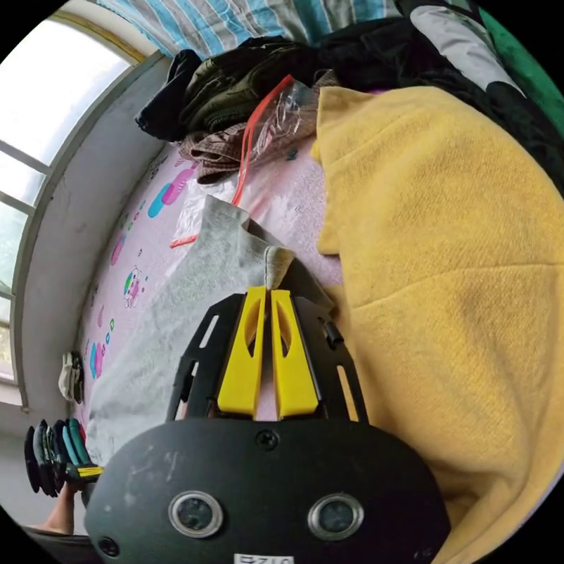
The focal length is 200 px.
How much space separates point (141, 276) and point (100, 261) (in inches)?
27.14

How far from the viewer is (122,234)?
2.250 ft

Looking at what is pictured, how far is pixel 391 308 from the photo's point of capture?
0.377 feet

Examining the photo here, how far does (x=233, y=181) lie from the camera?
373 mm

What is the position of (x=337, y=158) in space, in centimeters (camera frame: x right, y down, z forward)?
(6.0, -13.0, 18.1)

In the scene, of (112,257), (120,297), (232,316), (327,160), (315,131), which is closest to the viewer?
(232,316)

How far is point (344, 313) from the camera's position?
0.189 metres

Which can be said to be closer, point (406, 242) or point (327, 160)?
point (406, 242)

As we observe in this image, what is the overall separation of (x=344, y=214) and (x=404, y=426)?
17.2 cm

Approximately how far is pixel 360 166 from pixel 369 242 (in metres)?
0.083

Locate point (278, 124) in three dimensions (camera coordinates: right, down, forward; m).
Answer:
(-0.002, -0.277, 0.284)

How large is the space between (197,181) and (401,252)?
17.46 inches

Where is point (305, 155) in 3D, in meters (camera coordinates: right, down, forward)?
(0.044, -0.219, 0.302)

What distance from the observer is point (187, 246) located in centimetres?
38.6

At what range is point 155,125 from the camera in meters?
0.351

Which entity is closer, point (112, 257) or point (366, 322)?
point (366, 322)

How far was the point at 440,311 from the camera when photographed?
0.082 m

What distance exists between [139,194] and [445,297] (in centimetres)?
109.4

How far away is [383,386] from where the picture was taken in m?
0.112

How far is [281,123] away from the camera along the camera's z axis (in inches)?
11.13

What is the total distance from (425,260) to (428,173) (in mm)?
65

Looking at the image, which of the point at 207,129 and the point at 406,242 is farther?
the point at 207,129

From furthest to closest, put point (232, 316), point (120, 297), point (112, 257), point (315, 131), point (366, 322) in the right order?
point (112, 257) > point (120, 297) > point (315, 131) > point (366, 322) > point (232, 316)
